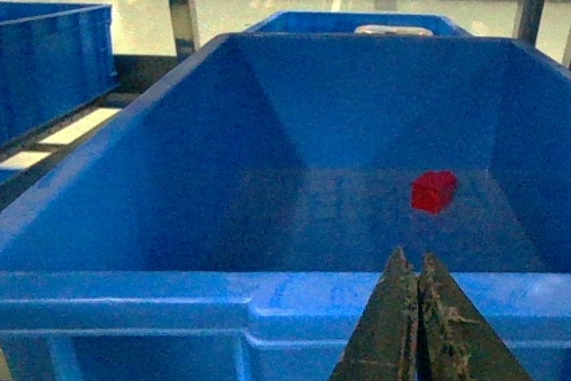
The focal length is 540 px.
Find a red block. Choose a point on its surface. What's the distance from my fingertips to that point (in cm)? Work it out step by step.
Where the fingertips would meet: at (410, 265), depth: about 10.1 cm
Red block: at (434, 189), depth: about 57.4 cm
Ahead = object depth - fingertip depth = 57.4 - 10.1 = 47.3 cm
Right of the fingertips: about 6.8 cm
Down from the fingertips: about 2.7 cm
Distance = sqrt(ahead^2 + right^2 + down^2) = sqrt(47.3^2 + 6.8^2 + 2.7^2) = 47.9 cm
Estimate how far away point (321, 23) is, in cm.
103.7
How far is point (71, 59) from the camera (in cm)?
91.2
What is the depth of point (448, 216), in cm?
58.1
